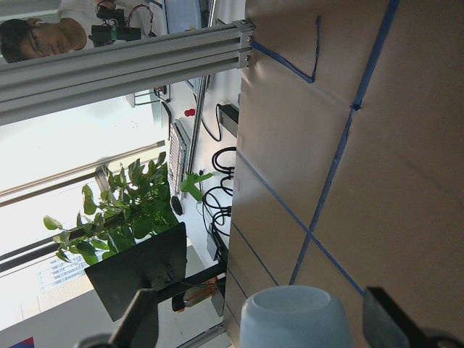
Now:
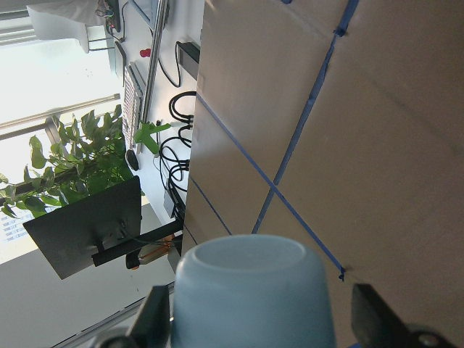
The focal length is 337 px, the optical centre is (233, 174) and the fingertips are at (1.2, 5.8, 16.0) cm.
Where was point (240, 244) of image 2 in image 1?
[285, 293]
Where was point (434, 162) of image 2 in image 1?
[445, 214]
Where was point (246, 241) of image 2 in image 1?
[289, 290]
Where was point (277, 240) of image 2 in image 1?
[311, 290]
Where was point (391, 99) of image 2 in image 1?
[403, 160]
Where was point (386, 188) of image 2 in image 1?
[408, 236]
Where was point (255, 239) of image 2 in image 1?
[295, 289]
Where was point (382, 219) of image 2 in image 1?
[407, 263]
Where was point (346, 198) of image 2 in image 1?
[374, 244]
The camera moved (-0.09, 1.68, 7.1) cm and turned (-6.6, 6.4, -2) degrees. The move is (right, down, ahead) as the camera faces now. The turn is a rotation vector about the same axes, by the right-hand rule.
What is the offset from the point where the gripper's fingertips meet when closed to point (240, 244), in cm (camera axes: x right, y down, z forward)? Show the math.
In image 1: (285, 293)
Lens distortion: small
Corrected for the turn = (285, 293) rotated by (6.6, -6.4, 2) degrees = (243, 251)
Shift in y = 251 - 244 = 7 px, too small to triangulate
Depth ~ 14.0 cm
Right of the camera = (x - centre x) * depth / focal length = (240 - 233) * 14.0 / 337 = 0.3 cm
Down from the camera = (y - centre y) * depth / focal length = (244 - 174) * 14.0 / 337 = 2.9 cm
From the fingertips = (right, down, depth) - fingertips = (0.3, 2.9, 14.0) - (1.2, 5.8, 16.0) = (-0.9, -2.9, -2.0) cm
Would the fingertips close on that exact spot? no
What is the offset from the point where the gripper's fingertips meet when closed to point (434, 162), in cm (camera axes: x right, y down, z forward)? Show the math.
In image 1: (445, 214)
Lens distortion: small
Corrected for the turn = (445, 214) rotated by (6.6, -6.4, 2) degrees = (394, 180)
Shift in x = 394 - 434 = -40 px
Pixels from centre = 394 - 233 = 161 px
Depth = (focal length * move right - pixels from centre * move ahead) / shift = (337 * (-0.09) - 161 * 7.1) / (-40) = (-30.33 - 1143.1) / (-40) = -1173.43 / (-40) = 29.3 cm
Right of the camera = (x - centre x) * depth / focal length = (434 - 233) * 29.3 / 337 = 17.5 cm
Down from the camera = (y - centre y) * depth / focal length = (162 - 174) * 29.3 / 337 = -1.0 cm
From the fingertips = (right, down, depth) - fingertips = (17.5, -1.0, 29.3) - (1.2, 5.8, 16.0) = (16.3, -6.8, 13.3) cm
Would the fingertips close on that exact spot? no
